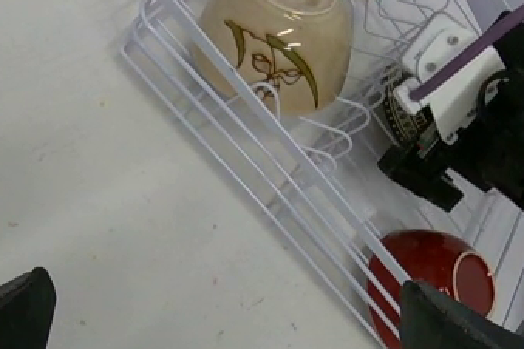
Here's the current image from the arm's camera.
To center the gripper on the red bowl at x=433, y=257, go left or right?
right
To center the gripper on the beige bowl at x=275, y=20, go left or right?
right
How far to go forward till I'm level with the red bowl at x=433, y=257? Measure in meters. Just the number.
0.202
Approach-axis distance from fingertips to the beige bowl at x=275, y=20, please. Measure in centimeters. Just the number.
25.9
